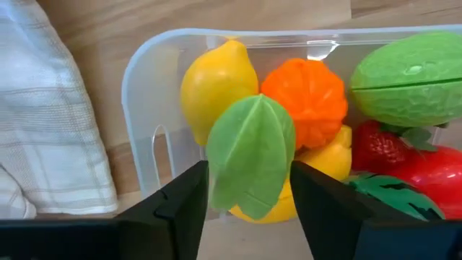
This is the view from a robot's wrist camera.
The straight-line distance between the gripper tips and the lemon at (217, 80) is 4.9 centimetres.
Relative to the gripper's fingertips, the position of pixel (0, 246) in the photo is lower.
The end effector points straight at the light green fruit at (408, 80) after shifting 7.1 centimetres right and 4.1 centimetres up.
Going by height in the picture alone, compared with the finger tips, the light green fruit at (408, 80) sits higher.
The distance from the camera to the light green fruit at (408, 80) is 10.7 centimetres.
